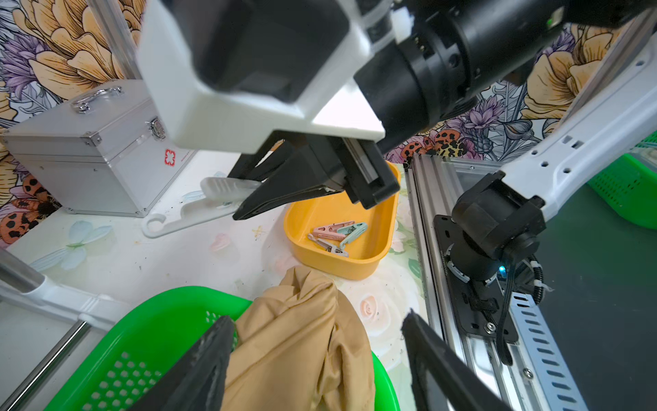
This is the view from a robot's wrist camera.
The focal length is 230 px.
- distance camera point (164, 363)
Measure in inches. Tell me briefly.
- 9.9 inches, roughly.
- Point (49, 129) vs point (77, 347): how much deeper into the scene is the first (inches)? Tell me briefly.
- Estimated 3.2 inches.
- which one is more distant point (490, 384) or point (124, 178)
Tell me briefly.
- Point (124, 178), by depth.
